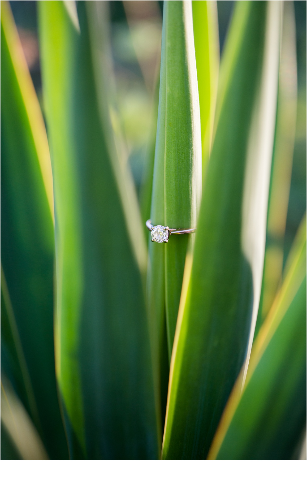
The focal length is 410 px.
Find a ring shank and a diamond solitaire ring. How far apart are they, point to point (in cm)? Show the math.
Ring shank: pixel (172, 230), depth ≈ 16.3 cm
Diamond solitaire ring: pixel (164, 232), depth ≈ 16.2 cm
Difference across the image ≈ 0.3 cm
Depth difference = 16.3 - 16.2 = 0.1 cm
Total distance = √(difference across the image² + depth difference²) = √(0.3² + 0.1²) = 0.3 cm
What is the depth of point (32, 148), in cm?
17.5
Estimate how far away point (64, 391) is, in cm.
15.6
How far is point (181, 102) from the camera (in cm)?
15.4
